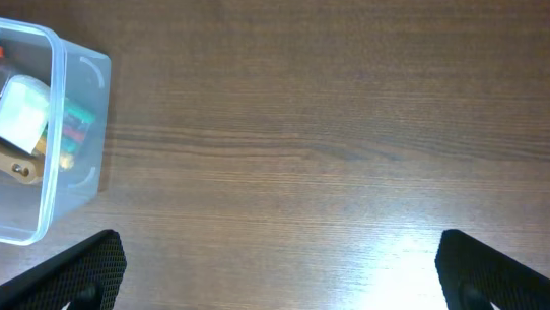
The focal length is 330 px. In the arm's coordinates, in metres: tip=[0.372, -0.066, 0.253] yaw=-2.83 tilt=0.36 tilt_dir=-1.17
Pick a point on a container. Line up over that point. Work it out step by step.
Container: at (7, 208)
Going straight down, the gripper lands at: (286, 141)
Gap right in the picture ≈ -0.326 m
Gap up in the picture ≈ -0.082 m
Picture right, in the arm's axes = (cos(yaw), sin(yaw)) = (cos(-2.83), sin(-2.83)) = (-0.952, -0.307)
Picture up, in the arm's axes = (-sin(yaw), cos(yaw)) = (0.307, -0.952)
Move = gap right · picture right + gap up · picture up = -0.326 · (-0.952, -0.307) + (-0.082) · (0.307, -0.952) = (0.285, 0.178) m
Target = tip + move = (0.372, -0.066) + (0.285, 0.178) = (0.657, 0.112) m
Length of the move = √(0.285² + 0.178²) = 0.336 m
Lined up before moving (within 0.02 m)? 0.336 ≥ 0.02, so no
